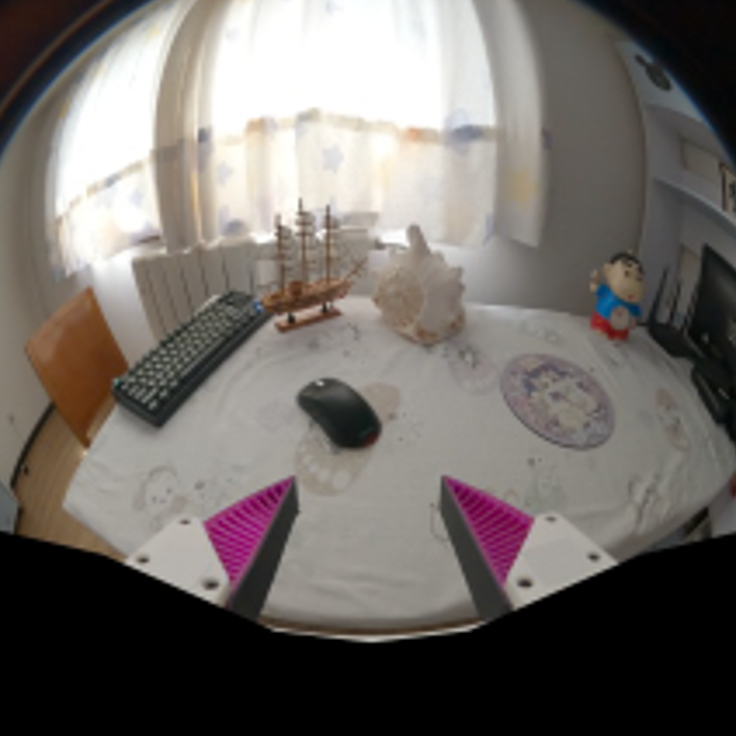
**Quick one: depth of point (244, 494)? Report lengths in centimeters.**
The camera is 29.1cm from point (244, 494).

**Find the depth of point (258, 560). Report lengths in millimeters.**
Estimated at 83mm.

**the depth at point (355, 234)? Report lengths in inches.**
Its depth is about 29.7in.

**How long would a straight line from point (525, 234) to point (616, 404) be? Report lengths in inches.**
Roughly 20.6in.

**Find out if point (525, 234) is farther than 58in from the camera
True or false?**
False.

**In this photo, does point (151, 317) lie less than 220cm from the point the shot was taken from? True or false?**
True.

